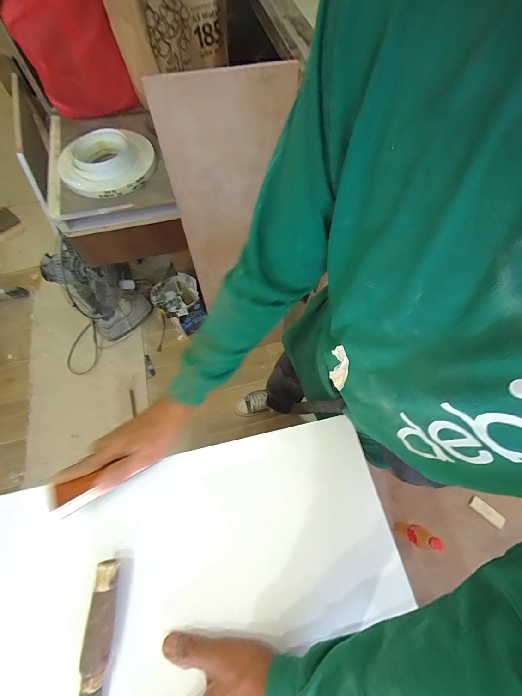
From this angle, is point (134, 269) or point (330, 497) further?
point (134, 269)

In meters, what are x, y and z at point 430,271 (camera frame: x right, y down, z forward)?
(0.125, -0.056, 0.203)

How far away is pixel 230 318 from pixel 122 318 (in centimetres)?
132.7

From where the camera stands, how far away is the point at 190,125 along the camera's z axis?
0.667 meters

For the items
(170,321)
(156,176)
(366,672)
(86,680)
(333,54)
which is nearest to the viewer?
(333,54)

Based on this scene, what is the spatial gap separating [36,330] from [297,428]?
1.591 m

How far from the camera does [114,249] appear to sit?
922 mm

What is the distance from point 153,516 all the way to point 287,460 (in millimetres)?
207

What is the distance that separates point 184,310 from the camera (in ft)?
4.316

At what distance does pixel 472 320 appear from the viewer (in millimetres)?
196

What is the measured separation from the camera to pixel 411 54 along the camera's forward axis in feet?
0.524

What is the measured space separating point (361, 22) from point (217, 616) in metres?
0.567

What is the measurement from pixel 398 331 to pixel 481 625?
24.8 cm

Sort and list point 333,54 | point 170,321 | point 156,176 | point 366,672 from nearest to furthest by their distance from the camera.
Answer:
point 333,54
point 366,672
point 156,176
point 170,321

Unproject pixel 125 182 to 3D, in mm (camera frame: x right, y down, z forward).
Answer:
(-389, -475, 791)

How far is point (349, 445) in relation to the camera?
0.430m

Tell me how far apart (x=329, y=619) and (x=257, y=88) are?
1.023 m

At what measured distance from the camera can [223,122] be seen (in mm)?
687

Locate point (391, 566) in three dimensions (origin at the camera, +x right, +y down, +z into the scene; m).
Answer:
(0.176, 0.295, 0.371)

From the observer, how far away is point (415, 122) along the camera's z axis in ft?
0.567

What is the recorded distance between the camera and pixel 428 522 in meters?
0.871

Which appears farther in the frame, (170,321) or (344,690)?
(170,321)

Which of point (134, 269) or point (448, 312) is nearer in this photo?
point (448, 312)
